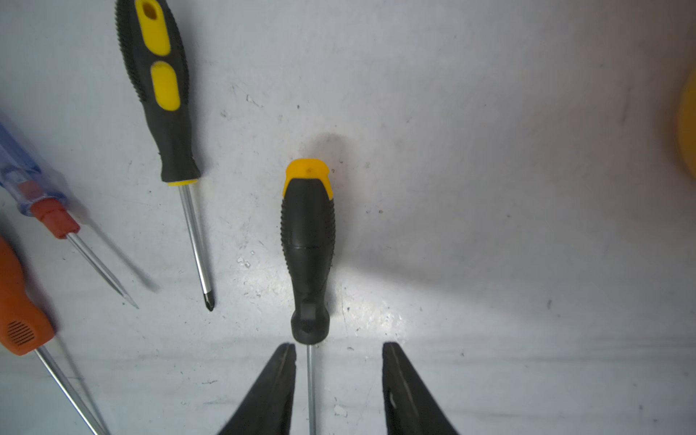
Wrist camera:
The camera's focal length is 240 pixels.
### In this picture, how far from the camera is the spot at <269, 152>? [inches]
5.1 inches

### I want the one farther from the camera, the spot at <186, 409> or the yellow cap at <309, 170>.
the spot at <186, 409>

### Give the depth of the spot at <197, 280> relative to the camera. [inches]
5.9 inches

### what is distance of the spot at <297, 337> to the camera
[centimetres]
12.6 centimetres

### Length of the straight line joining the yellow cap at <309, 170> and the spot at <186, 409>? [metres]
0.184 metres

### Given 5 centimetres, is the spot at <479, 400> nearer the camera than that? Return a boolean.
false

